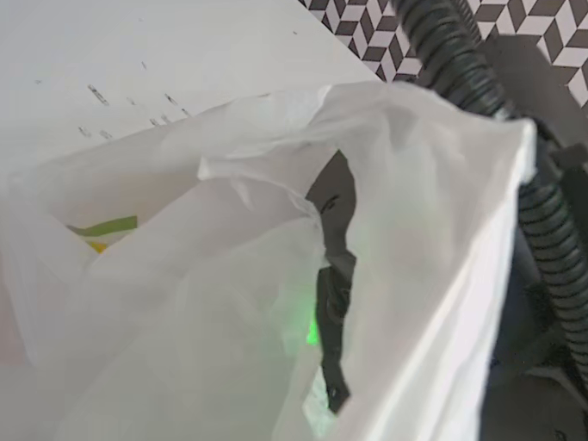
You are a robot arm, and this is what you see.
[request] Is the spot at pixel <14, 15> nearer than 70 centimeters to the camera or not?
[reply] Yes.
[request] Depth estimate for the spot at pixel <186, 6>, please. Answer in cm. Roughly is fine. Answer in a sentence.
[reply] The camera is separated from the spot at pixel <186, 6> by 56 centimeters.
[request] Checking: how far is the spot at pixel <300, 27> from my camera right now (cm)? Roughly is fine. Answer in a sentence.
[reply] In this image, the depth of the spot at pixel <300, 27> is roughly 63 centimeters.
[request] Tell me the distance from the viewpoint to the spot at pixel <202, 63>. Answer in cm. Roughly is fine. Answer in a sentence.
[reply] The distance from the camera to the spot at pixel <202, 63> comes out to 52 centimeters.
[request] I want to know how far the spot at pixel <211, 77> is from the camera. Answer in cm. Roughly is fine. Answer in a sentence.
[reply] The spot at pixel <211, 77> lies at roughly 51 centimeters from the camera.
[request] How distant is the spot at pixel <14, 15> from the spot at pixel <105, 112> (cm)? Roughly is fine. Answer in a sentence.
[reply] The segment joining the spot at pixel <105, 112> and the spot at pixel <14, 15> has a length of 10 centimeters.
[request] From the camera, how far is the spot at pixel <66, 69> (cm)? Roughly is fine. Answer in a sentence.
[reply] The distance between the lens and the spot at pixel <66, 69> is 45 centimeters.
